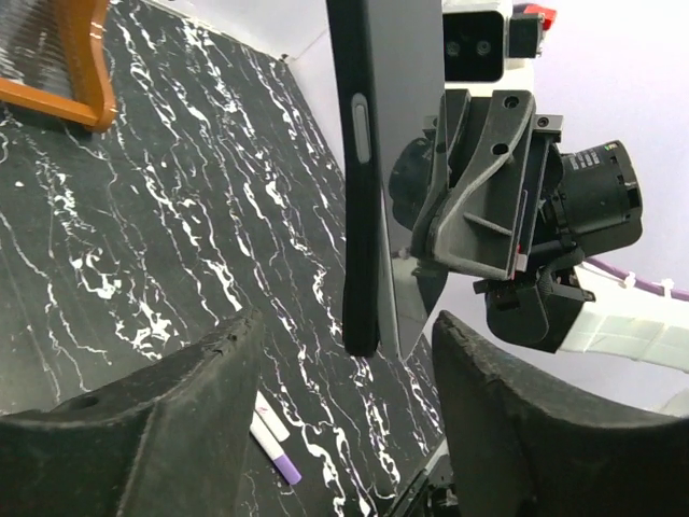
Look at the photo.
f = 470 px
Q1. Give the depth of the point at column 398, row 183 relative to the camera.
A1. Around 0.160 metres.

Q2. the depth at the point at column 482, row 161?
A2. About 0.222 metres from the camera.

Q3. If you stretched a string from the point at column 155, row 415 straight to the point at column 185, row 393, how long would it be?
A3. It comes to 0.013 metres.

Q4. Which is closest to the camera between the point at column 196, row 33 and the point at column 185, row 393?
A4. The point at column 185, row 393 is nearer.

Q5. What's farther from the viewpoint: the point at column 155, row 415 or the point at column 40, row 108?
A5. I'd go with the point at column 40, row 108.

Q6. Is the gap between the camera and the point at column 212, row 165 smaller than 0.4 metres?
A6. No.

